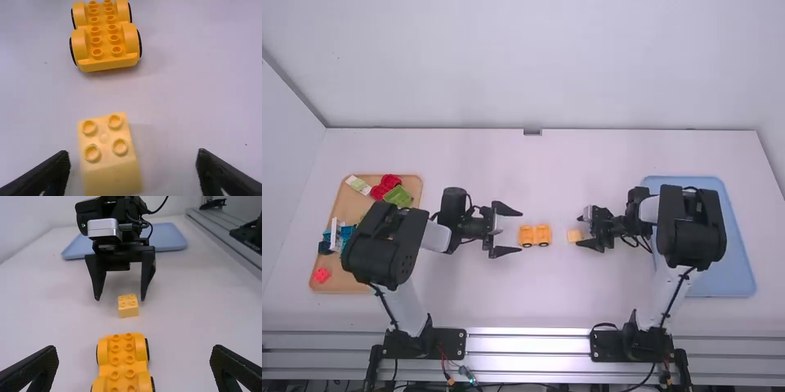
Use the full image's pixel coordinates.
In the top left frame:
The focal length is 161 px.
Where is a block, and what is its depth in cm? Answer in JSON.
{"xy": [107, 153], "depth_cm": 9.0}
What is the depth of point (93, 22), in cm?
15.3
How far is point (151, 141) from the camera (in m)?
0.117
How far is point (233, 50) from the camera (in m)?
0.167
